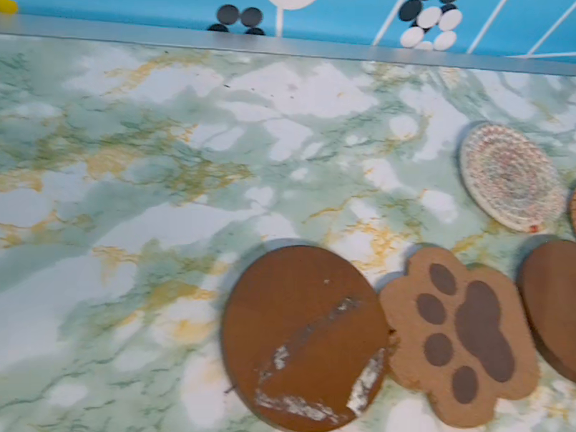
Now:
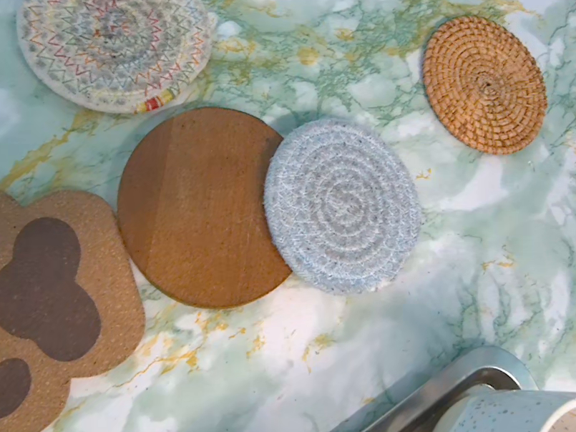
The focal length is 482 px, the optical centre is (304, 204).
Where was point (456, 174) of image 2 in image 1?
out of view
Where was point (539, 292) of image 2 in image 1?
out of view
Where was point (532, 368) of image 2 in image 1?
out of view
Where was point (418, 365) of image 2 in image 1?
out of view
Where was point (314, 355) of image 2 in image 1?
out of view
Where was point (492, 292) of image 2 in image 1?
out of view
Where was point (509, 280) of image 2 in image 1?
out of view
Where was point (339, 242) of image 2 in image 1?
out of view
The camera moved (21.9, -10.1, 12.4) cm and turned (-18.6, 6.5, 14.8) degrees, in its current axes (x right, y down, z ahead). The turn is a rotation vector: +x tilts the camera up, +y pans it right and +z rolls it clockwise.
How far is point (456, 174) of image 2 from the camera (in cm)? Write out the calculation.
Same point in image 1: out of view, so can't triangulate
Estimated depth ≈ 34.1 cm
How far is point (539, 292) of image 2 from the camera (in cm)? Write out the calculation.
Same point in image 1: out of view, so can't triangulate
Estimated depth ≈ 33.7 cm
